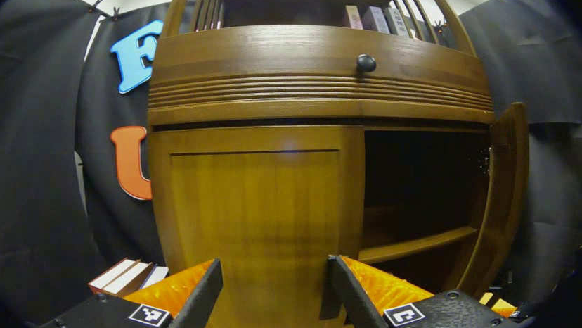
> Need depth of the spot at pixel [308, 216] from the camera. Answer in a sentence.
I'd say 26.3 cm.
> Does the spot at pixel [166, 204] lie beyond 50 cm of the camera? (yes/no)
no
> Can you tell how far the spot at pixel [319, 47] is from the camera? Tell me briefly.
23.8 cm or so.
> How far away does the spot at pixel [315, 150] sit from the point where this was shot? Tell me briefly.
Estimated at 25.1 cm.
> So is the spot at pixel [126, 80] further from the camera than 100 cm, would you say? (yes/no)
no
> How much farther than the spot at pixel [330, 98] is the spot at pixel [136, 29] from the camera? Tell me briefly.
33.8 cm.
